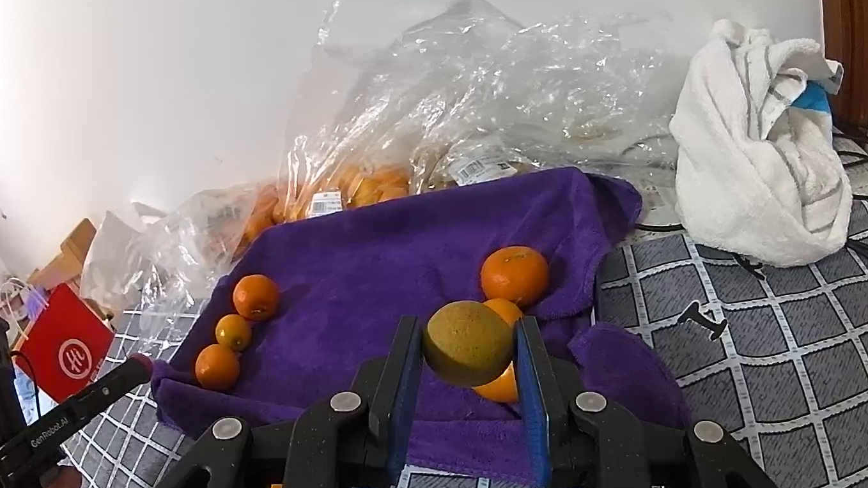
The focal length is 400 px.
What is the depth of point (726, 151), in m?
0.20
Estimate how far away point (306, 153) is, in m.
0.45
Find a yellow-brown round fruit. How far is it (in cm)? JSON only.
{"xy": [468, 344], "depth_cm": 10.5}
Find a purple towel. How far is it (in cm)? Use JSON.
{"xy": [351, 272], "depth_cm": 33.6}
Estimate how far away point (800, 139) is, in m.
0.20
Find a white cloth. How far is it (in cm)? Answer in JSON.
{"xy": [764, 188], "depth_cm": 17.2}
